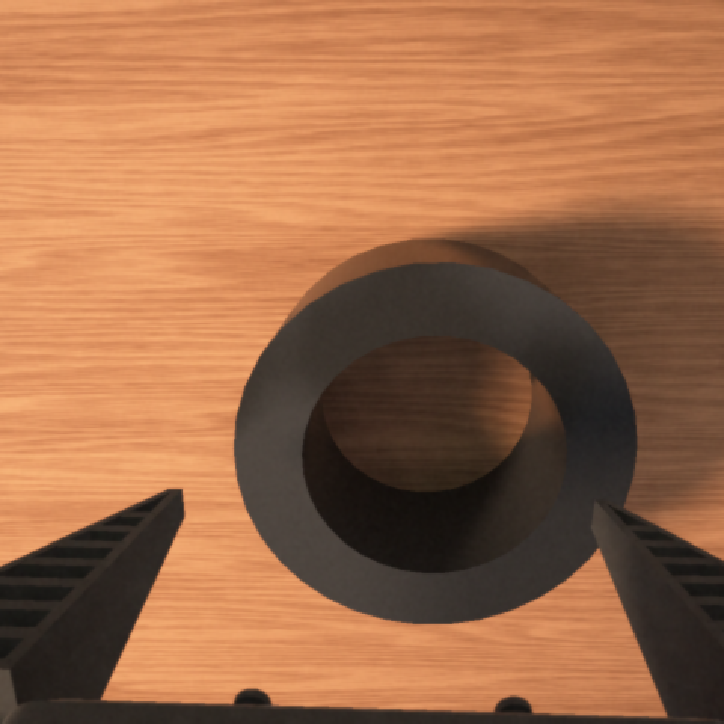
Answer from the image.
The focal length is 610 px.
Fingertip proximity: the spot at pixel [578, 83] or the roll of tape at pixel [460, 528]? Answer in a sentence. Of the spot at pixel [578, 83] and the roll of tape, the one with less distance to the fingertips is the roll of tape.
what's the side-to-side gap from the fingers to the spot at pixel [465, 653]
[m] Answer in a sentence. To line the gripper up with the spot at pixel [465, 653], it needs to move 0.032 m to the right.
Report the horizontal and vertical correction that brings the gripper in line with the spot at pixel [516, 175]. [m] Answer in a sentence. The horizontal and vertical correction to target the spot at pixel [516, 175] is 0.040 m to the right and 0.080 m up.
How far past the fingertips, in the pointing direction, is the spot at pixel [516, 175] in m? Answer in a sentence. Counting only the direction the gripper points, the spot at pixel [516, 175] is ahead of the jaw tips by 0.069 m.
